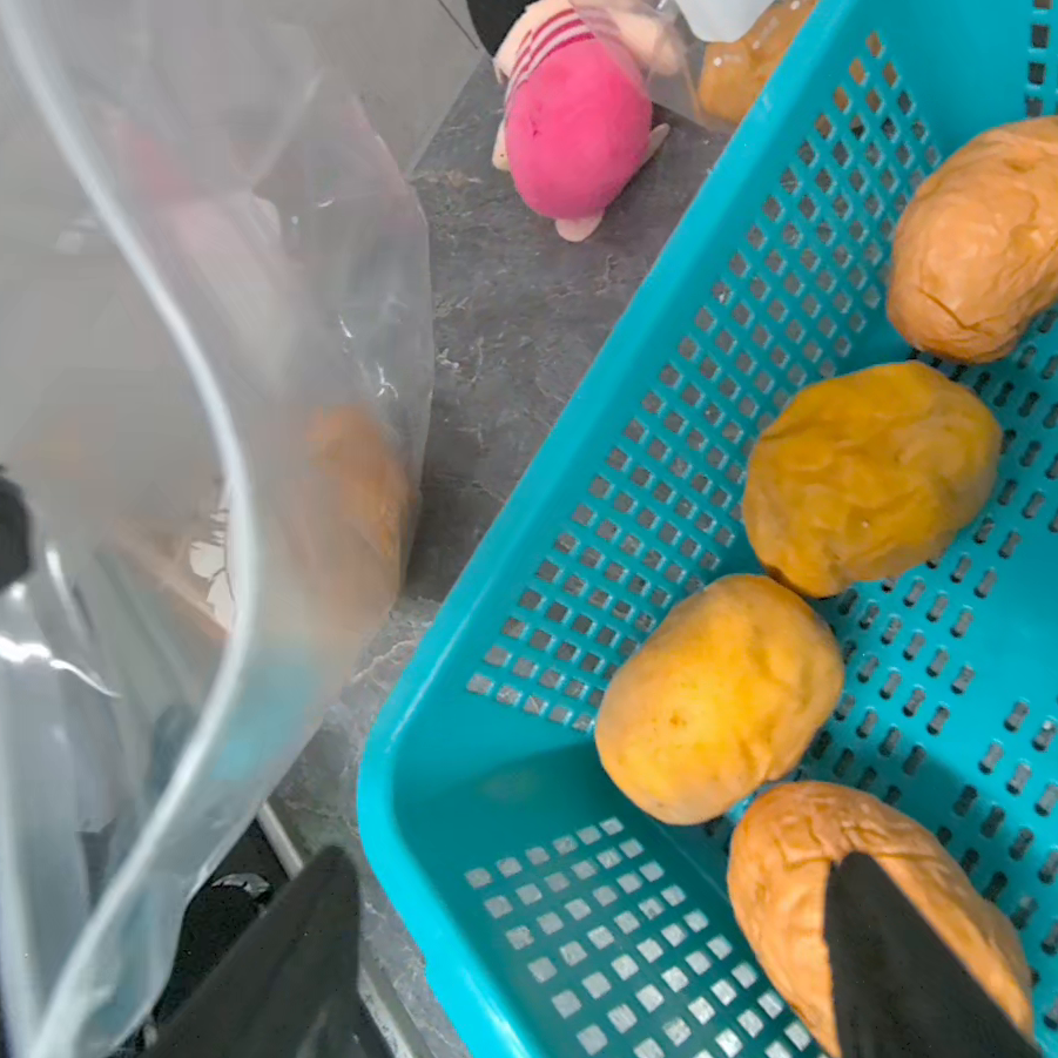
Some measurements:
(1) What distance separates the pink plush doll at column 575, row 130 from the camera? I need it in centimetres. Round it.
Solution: 38 centimetres.
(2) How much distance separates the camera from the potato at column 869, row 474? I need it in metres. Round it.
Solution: 0.25 metres.
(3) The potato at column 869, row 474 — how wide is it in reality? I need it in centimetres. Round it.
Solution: 8 centimetres.
